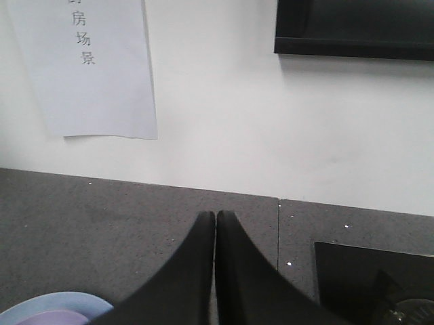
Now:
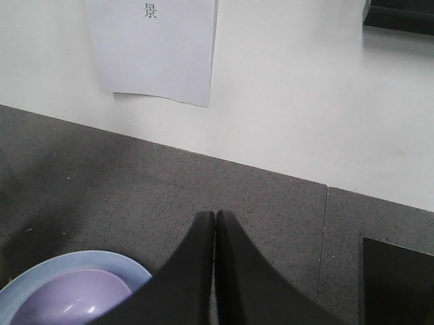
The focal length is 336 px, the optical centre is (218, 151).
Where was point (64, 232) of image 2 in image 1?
[24, 280]
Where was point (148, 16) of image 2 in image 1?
[87, 63]
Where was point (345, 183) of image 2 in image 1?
[294, 193]
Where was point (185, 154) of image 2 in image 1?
[143, 187]
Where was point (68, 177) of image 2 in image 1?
[26, 225]
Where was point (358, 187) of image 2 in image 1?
[305, 196]
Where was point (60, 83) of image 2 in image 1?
[10, 133]
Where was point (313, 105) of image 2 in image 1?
[253, 127]
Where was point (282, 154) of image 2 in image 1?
[233, 175]
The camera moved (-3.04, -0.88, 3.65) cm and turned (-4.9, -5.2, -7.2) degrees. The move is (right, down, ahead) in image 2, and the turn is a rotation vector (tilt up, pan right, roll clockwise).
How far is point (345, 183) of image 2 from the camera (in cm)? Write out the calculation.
Match in image 1: (294, 193)
Lens distortion: small
Without the rotation = (294, 193) rotated by (4.9, 5.2, 7.2) degrees = (322, 176)
Shift in x = 322 - 345 = -23 px
Pixels from centre = 322 - 218 = 104 px
Depth = (focal length * move right - pixels from centre * move ahead) / shift = (336 * (-3.04) - 104 * 3.65) / (-23) = (-1021.44 - 379.6) / (-23) = -1401.04 / (-23) = 60.9 cm
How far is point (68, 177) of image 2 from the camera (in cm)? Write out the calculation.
Match in image 1: (26, 225)
Lens distortion: small
Without the rotation = (26, 225) rotated by (4.9, 5.2, 7.2) degrees = (61, 171)
Shift in x = 61 - 68 = -7 px, too small to triangulate
Depth ~ 61.6 cm
